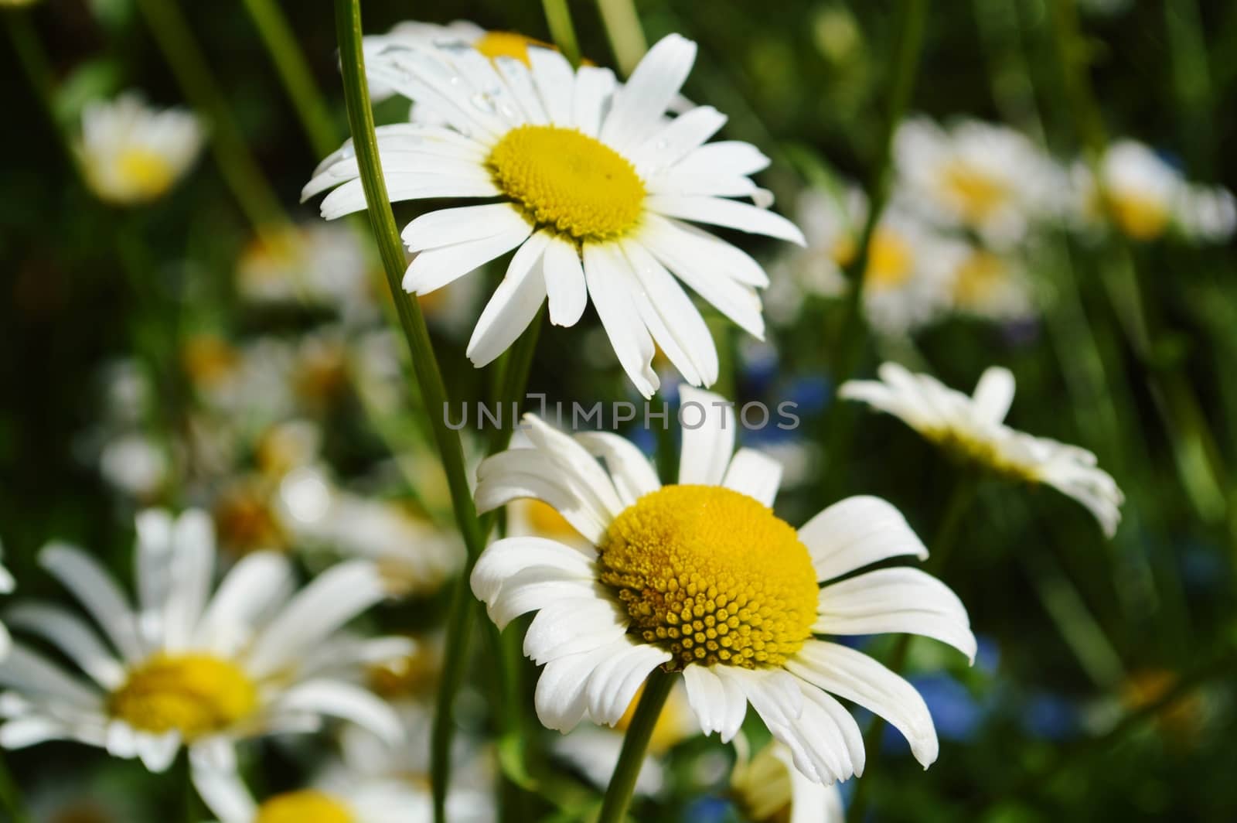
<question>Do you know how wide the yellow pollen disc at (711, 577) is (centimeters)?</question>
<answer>It's about 2.0 cm across.</answer>
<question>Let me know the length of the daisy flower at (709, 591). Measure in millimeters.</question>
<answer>Maybe 46 mm.</answer>
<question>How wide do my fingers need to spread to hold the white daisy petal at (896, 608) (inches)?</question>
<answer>Approximately 0.2 in.</answer>
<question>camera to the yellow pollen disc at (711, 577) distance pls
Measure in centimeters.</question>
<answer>Roughly 15.8 cm.</answer>
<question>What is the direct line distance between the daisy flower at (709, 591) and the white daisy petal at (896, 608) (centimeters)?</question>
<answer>About 1.8 cm, straight-line.</answer>
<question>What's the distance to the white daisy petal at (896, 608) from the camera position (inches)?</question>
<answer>Around 6.4 in.</answer>
